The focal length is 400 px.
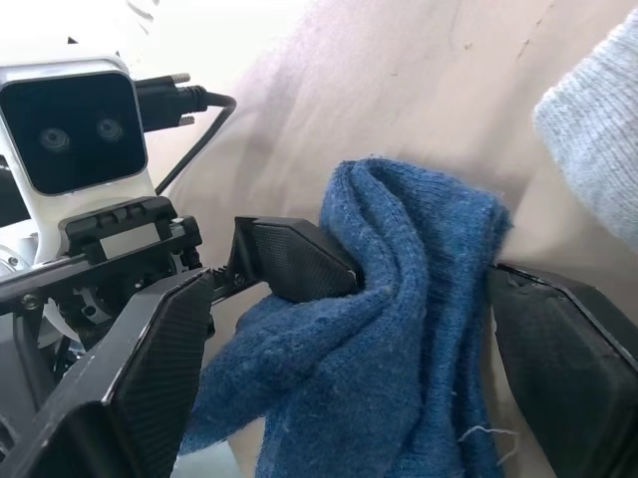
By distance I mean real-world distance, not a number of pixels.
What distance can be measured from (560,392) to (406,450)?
1.70 inches

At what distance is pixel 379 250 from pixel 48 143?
0.106 m

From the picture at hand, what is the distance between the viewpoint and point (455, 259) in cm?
10.3

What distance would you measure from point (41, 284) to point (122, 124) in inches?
2.31

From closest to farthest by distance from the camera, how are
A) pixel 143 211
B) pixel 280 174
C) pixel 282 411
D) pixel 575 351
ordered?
pixel 575 351 < pixel 282 411 < pixel 143 211 < pixel 280 174

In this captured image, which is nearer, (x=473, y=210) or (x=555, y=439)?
(x=555, y=439)

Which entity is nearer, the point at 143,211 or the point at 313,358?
the point at 313,358

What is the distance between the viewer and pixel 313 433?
0.287 ft

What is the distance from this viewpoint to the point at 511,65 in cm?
11.8

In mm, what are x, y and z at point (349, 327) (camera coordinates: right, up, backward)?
(8, -20, -89)

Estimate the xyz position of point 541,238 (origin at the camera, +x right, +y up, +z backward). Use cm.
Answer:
(6.0, 0.0, -10.3)

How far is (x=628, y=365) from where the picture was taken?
0.190 ft

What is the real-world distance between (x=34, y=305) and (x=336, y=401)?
0.336 feet

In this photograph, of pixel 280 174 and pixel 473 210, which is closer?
pixel 473 210

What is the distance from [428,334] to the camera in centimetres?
10.4

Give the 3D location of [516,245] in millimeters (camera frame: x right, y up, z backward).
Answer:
(56, -2, -108)

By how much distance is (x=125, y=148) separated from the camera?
13.9 cm

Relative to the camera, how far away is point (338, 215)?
12.0 centimetres

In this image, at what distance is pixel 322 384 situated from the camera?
85 mm

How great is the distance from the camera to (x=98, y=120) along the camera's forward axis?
12.7 centimetres

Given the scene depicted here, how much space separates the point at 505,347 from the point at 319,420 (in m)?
0.044

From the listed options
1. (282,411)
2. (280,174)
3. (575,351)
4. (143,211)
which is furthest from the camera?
(280,174)
